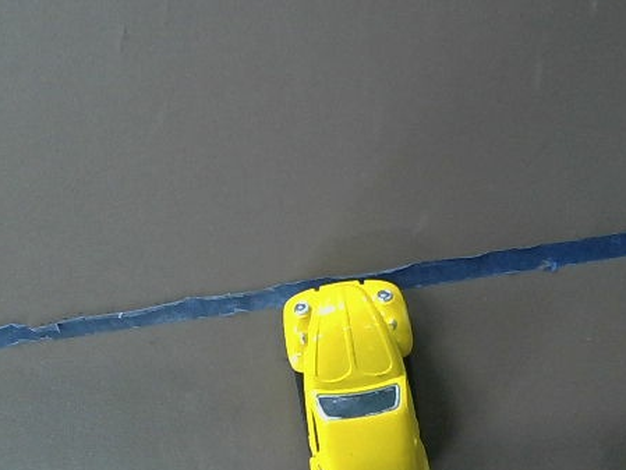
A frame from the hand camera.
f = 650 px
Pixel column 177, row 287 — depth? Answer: It's roughly 25.9 cm from the lens.
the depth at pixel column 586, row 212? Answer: I'd estimate 25.6 cm.
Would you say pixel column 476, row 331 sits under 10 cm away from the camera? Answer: nope
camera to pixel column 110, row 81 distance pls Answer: I'd say 24.3 cm.
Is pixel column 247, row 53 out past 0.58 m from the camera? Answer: nope
